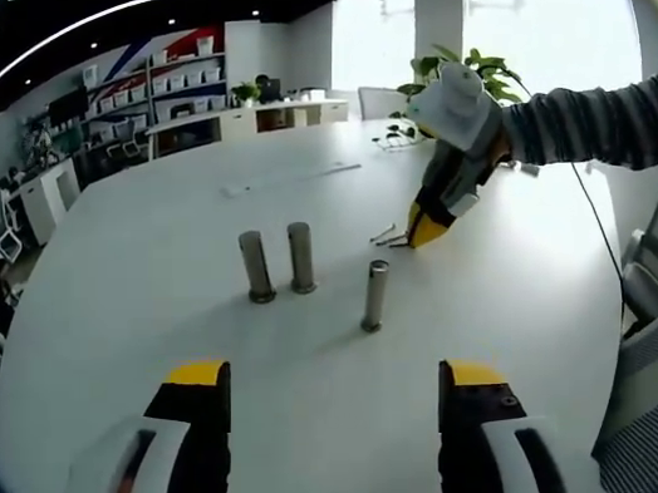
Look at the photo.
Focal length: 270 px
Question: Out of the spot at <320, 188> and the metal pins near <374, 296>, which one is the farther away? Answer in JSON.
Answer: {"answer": "spot at <320, 188>"}

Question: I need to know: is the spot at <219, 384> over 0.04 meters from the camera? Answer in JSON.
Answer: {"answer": true}

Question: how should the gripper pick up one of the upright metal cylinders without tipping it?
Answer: grip its sides, lift straight up

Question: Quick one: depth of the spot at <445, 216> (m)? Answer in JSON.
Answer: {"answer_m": 0.258}

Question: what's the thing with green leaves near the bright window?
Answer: a potted plant

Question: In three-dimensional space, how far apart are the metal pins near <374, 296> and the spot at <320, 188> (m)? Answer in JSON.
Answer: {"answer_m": 0.309}

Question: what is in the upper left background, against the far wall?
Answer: it's a set of shelves with white bins on it.

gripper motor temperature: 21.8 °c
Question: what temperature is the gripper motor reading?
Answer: the gripper motor is reading 21.8 °c.

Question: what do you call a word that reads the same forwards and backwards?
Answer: it's called a palindrome.

